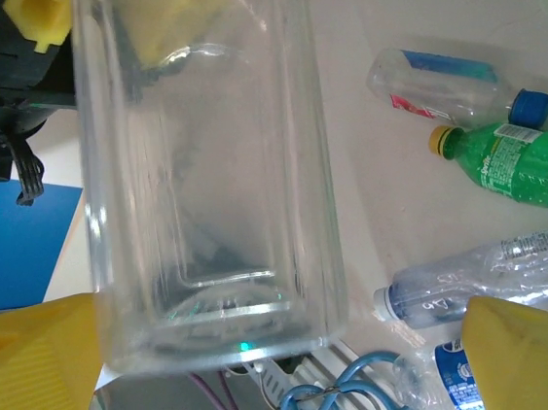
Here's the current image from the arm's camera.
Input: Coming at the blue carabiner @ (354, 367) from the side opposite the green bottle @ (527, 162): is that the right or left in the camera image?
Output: Left
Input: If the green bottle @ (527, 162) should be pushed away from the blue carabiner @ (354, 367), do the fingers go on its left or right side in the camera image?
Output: Left
